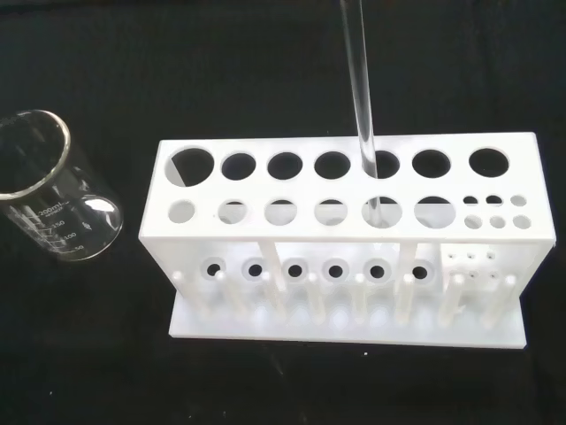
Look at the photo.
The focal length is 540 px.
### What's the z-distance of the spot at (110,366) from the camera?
About 364 millimeters from the camera.

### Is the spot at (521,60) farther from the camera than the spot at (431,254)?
yes

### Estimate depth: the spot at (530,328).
Somewhere near 346 millimeters.

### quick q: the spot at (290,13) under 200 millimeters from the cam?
no

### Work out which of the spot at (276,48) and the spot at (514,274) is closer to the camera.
the spot at (514,274)

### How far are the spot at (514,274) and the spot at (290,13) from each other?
Around 327 millimeters.

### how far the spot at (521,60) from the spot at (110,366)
~402 millimeters

